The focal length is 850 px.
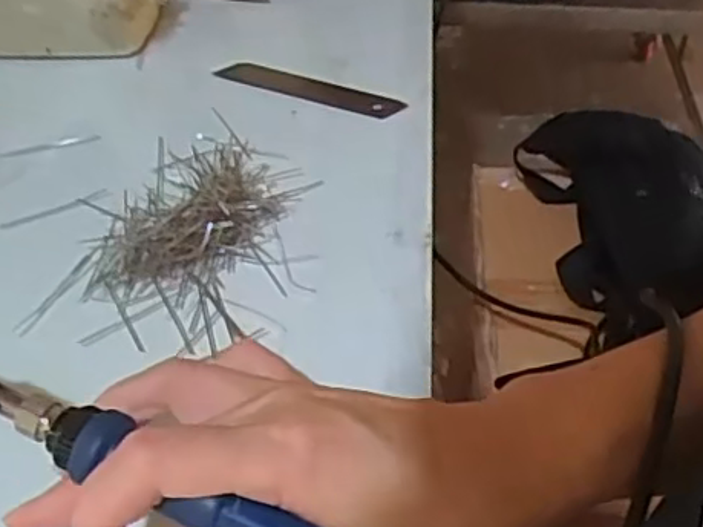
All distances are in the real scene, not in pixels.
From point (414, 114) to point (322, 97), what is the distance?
0.050 m

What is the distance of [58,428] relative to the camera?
25.4cm

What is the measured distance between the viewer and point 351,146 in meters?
0.422

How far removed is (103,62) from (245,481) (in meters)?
0.316

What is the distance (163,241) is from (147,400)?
11.3 cm

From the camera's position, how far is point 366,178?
404mm

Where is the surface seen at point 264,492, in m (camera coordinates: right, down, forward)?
(-0.024, 0.063, 0.234)

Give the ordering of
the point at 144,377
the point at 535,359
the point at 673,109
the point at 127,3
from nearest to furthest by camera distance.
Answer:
1. the point at 144,377
2. the point at 127,3
3. the point at 535,359
4. the point at 673,109

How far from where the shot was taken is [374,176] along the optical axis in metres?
0.403

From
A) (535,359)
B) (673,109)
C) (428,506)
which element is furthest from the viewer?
(673,109)

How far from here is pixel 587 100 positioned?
1.822 metres

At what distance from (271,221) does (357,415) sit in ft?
0.501

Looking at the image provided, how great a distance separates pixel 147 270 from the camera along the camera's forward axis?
36.2cm

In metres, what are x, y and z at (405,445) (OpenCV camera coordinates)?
(0.015, 0.052, 0.242)

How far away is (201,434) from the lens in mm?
232

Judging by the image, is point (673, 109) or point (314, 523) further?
point (673, 109)

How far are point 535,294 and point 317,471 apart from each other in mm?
483

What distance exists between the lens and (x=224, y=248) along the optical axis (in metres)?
0.369

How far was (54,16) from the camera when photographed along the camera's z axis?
468 mm

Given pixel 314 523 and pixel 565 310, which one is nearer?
pixel 314 523

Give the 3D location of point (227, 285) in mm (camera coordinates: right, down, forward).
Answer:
(-52, 9, 358)

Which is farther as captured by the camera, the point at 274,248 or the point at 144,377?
the point at 274,248

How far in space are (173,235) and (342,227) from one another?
0.074 meters
